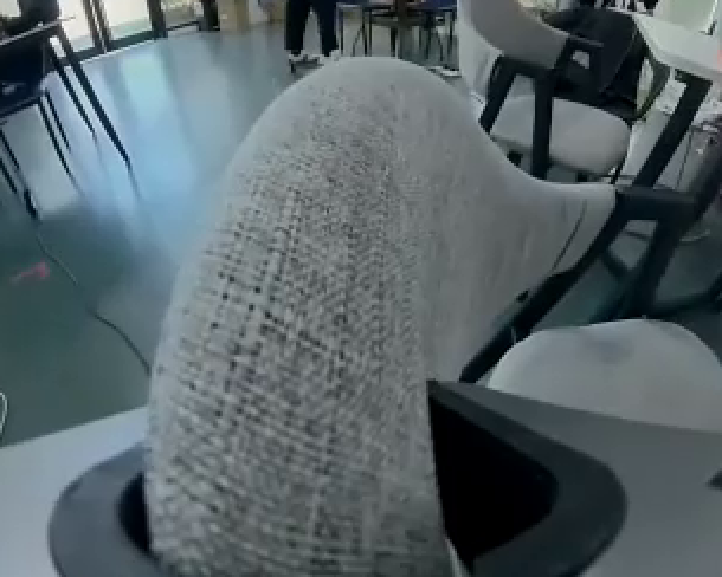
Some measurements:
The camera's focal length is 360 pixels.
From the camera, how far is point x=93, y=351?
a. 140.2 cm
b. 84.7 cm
b
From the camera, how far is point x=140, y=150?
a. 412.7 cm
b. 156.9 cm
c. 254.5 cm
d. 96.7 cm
b
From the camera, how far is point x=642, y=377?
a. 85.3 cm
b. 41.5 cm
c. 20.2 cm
b
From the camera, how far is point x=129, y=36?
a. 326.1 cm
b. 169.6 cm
a
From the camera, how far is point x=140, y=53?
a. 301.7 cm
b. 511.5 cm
a
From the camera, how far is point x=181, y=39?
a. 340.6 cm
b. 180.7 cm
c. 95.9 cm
a
